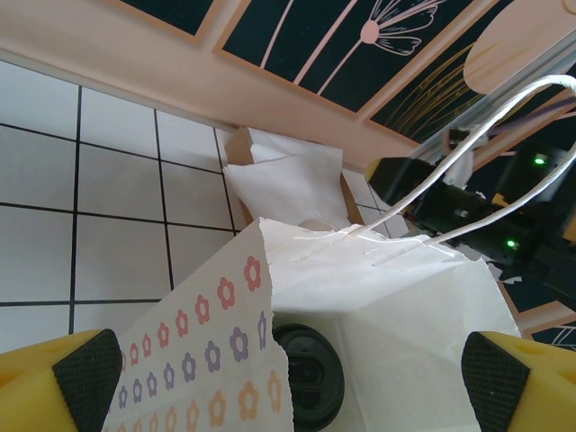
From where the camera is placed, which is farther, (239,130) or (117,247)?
(239,130)

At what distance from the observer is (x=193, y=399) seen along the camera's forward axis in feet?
0.579

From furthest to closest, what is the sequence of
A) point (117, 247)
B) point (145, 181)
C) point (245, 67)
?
point (245, 67) → point (145, 181) → point (117, 247)

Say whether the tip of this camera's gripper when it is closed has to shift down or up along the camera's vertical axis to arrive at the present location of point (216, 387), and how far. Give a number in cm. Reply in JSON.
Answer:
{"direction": "down", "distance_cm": 4.3}

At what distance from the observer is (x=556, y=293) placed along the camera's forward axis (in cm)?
32.7

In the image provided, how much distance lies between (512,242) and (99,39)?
1.796 feet

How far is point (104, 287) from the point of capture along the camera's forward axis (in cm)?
35.8

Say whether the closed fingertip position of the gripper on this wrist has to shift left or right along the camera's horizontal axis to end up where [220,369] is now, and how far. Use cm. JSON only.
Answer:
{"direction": "left", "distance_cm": 3.1}

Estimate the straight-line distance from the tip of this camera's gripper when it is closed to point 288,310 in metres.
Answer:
0.243

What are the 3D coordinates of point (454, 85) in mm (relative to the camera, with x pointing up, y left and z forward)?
(268, -341, 717)

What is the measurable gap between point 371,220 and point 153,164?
461 mm

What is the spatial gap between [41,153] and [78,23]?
0.586 feet

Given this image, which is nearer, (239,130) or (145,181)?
(145,181)

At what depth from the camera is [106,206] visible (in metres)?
0.405

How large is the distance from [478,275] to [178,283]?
30.7 cm

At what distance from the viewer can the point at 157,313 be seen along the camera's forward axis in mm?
216

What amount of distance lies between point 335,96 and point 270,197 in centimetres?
26.0

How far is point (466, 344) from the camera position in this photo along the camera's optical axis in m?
0.094

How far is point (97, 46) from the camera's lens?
1.537 ft

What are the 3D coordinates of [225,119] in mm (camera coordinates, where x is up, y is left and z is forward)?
(176, 109, 635)

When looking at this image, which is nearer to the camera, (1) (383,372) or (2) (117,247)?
(1) (383,372)

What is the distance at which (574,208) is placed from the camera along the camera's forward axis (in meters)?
0.320

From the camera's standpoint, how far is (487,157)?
0.790 metres

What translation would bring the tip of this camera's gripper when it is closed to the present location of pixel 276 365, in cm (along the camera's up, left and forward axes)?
(-1.9, 0.5, 3.4)

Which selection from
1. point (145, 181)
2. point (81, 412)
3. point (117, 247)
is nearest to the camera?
point (81, 412)

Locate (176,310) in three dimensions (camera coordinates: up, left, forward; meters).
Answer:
(-0.052, 0.061, 0.198)

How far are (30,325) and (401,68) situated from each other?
25.90 inches
